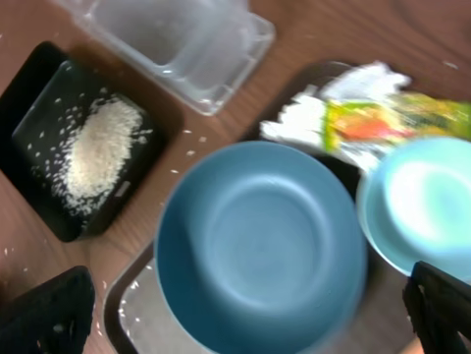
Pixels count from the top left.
Query: Which half of the photo could be discarded by mistake without losing the light-blue bowl at (446, 210), right or left?
Result: Left
Query: If you kept only the pixel columns with index below width / 2, would the light-blue bowl at (446, 210) still be visible?
Result: No
